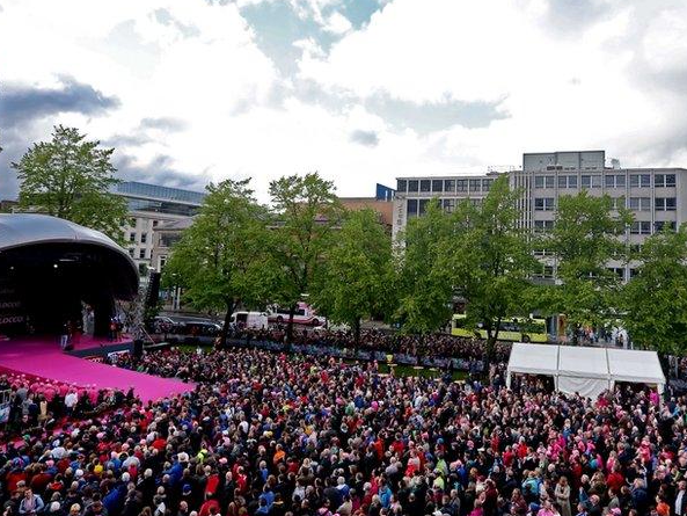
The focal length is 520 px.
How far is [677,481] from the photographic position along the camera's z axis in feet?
34.5

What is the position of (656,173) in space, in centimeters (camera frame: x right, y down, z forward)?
(3354, -907, 5192)

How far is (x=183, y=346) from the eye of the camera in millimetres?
41178

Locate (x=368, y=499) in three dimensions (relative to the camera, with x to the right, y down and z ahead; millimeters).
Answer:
(538, 4759, 10108)

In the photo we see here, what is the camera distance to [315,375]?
72.1ft

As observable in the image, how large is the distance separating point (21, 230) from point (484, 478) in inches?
906

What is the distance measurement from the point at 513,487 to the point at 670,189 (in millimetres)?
52521

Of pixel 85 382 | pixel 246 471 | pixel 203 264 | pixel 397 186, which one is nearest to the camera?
pixel 246 471

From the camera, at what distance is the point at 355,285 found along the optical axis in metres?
31.5

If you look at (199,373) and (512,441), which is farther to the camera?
(199,373)

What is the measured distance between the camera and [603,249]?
27429mm

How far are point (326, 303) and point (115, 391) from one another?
1550 cm

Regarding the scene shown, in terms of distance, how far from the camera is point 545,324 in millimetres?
33174

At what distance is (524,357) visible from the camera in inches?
901

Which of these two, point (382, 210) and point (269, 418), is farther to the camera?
point (382, 210)

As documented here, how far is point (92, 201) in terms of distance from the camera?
3758 centimetres

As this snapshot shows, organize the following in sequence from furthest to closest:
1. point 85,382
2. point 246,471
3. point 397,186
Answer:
point 397,186 → point 85,382 → point 246,471

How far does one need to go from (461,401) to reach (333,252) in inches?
674

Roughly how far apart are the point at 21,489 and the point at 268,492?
447cm

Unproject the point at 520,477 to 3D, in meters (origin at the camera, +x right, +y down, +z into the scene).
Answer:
(4.12, 5.08, 11.45)

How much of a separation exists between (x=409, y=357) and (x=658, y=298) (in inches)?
587

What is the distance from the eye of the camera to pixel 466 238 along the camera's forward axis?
28099 millimetres

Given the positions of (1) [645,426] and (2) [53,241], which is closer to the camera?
(1) [645,426]
